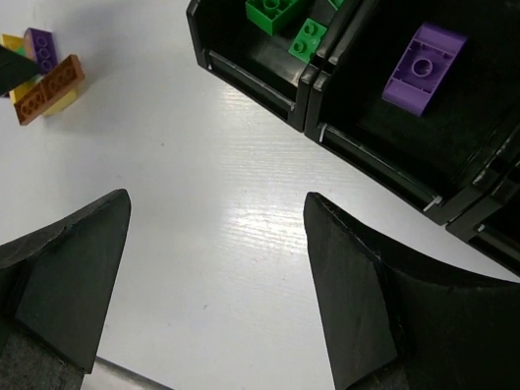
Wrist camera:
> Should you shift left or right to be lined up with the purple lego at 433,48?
From what I can see, right.
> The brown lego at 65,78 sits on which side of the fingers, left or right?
Left for the brown lego at 65,78.
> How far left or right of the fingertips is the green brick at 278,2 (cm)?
4.5 cm right or so.
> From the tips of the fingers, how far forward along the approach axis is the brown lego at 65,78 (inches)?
10.5 in in the pointing direction.
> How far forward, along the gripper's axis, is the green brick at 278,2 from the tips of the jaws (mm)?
Something like 218 mm.
